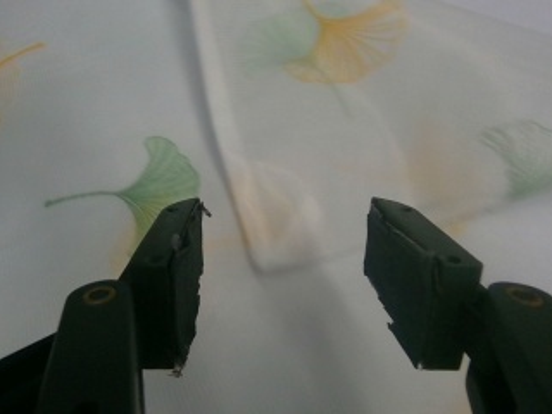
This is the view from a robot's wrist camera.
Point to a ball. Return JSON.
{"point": null}
